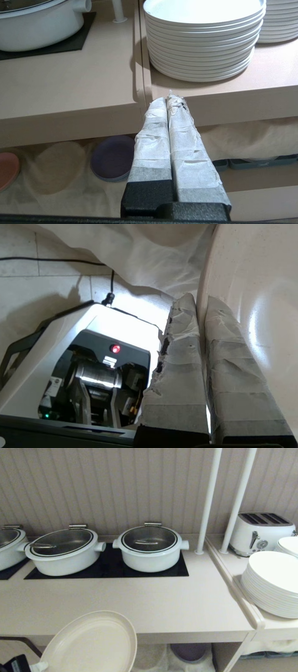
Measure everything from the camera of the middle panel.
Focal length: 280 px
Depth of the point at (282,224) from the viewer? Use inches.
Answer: 5.9
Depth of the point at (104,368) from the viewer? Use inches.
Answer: 38.9
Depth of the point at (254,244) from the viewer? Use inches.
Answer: 5.7
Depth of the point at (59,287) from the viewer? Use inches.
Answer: 42.9
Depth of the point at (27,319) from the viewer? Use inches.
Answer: 42.1
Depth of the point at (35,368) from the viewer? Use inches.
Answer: 34.1
